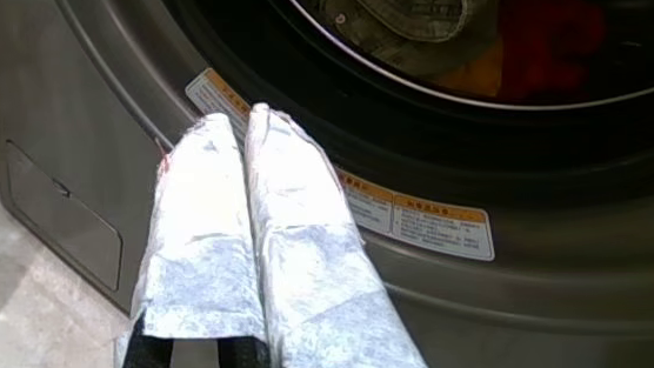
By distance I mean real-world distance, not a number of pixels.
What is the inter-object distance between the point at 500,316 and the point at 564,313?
3.8 centimetres

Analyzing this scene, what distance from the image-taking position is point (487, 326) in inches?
20.62

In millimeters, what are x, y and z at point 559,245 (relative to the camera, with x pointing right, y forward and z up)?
(133, 484, -35)

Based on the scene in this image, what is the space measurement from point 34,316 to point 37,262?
68 mm

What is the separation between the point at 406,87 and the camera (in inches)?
23.11

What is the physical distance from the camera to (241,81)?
0.546 metres

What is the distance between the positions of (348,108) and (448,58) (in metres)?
0.112

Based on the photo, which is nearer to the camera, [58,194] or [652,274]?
[652,274]

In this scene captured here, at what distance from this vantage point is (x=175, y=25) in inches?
21.48

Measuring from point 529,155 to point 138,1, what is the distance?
28.9 centimetres

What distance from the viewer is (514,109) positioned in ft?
1.851

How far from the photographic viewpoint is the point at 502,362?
54.1 cm

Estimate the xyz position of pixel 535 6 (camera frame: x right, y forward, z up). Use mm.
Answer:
(173, 694, 153)

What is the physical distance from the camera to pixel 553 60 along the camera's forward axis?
700mm

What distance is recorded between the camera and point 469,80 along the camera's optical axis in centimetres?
63.8

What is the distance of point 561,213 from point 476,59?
0.646 feet

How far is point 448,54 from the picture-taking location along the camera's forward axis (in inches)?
24.37

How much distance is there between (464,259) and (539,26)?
0.264m

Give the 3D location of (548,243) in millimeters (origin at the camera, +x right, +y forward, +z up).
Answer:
(128, 489, -35)
